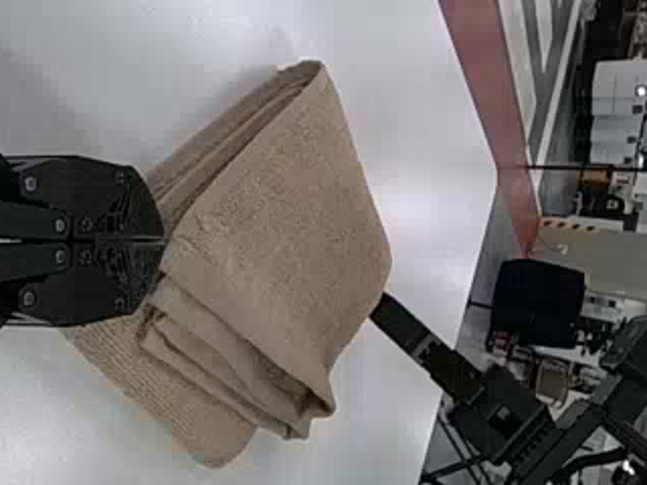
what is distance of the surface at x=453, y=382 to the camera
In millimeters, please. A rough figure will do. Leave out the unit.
325
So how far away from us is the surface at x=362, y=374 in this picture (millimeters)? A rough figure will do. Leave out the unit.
467
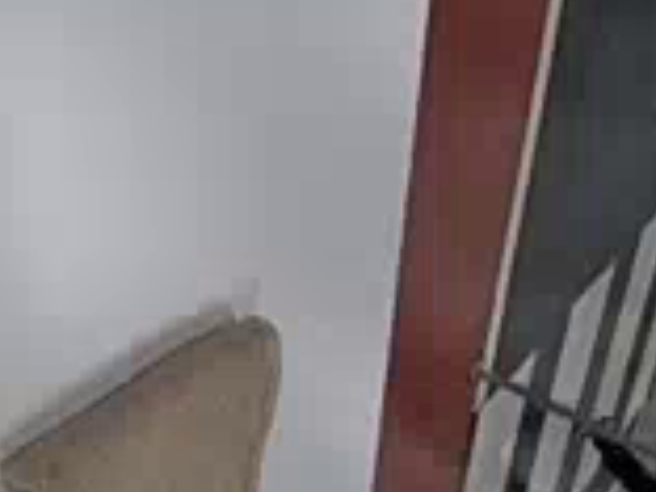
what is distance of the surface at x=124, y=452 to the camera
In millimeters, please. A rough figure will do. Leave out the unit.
427
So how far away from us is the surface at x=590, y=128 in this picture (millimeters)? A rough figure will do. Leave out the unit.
3839
